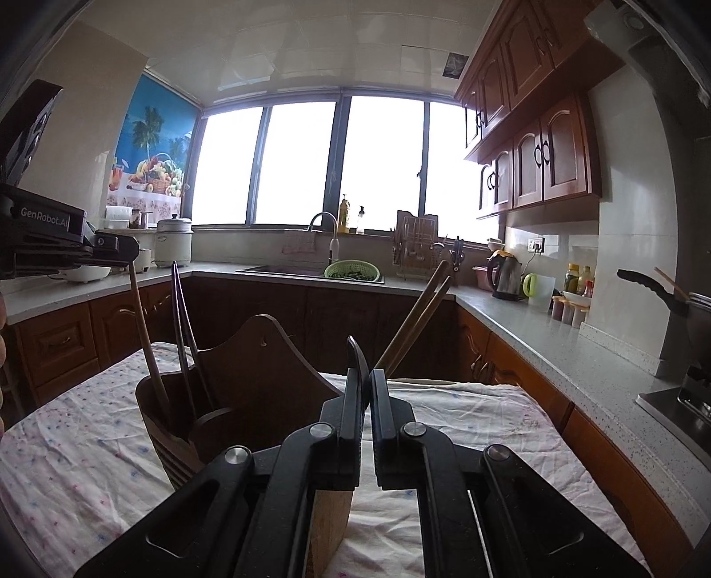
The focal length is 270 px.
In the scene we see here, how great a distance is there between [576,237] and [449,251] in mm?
778

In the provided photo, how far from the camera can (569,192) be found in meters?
0.69

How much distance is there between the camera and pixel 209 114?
1.79 m

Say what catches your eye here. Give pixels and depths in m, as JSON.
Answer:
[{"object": "black utensil handle", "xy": [356, 355], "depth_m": 0.123}, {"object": "dark wooden holder", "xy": [249, 377], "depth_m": 0.170}]

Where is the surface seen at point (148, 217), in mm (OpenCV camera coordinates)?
(-1515, -627, 1435)

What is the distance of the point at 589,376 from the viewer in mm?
379

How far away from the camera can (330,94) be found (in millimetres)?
1728

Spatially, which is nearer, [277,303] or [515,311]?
[515,311]

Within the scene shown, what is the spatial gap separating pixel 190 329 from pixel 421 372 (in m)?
1.24

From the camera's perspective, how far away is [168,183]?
167.5 cm

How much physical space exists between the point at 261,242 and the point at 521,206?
1.67 m

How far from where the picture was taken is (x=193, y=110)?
5.408 feet

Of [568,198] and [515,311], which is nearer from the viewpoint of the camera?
[568,198]

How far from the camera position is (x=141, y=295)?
37.68 inches

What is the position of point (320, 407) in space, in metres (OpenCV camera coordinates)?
(-0.024, 0.060, 0.153)

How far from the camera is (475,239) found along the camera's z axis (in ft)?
6.18

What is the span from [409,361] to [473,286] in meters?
0.72

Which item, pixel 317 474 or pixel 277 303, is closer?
pixel 317 474
